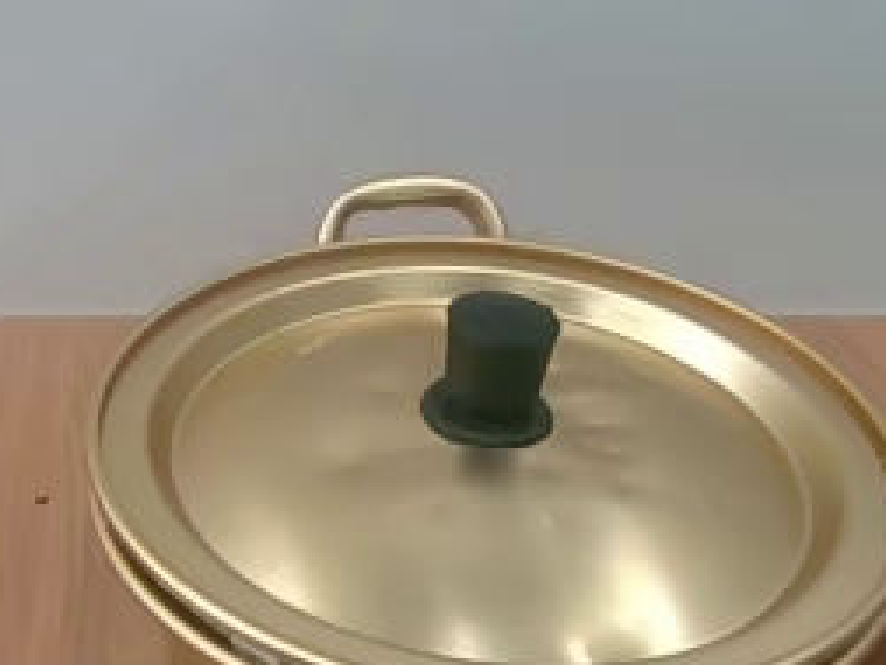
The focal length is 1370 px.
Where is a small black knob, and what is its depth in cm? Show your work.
Location: (495, 369)
Opposite edges: (483, 447), (499, 291)
Size in the image = √((499 - 483)² + (447 - 291)²) = 157 px
Real size ≈ 3.3 cm
Depth = focal length · real size / size in the image = 1370 · 3.3 / 157 = 28.8 cm
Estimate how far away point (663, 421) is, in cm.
30.3
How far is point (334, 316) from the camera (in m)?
0.34
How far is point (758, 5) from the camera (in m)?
0.45
